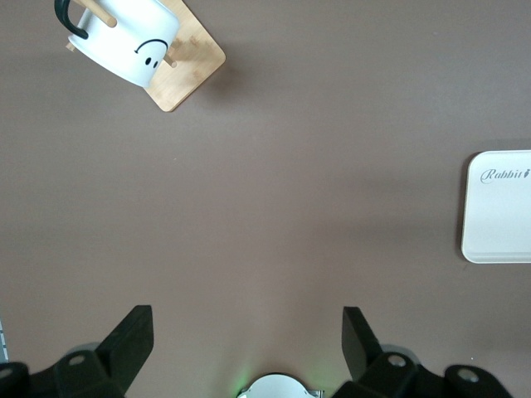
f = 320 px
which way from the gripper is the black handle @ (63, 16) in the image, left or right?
left
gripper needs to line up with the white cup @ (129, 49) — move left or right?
left
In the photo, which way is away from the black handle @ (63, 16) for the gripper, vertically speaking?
down
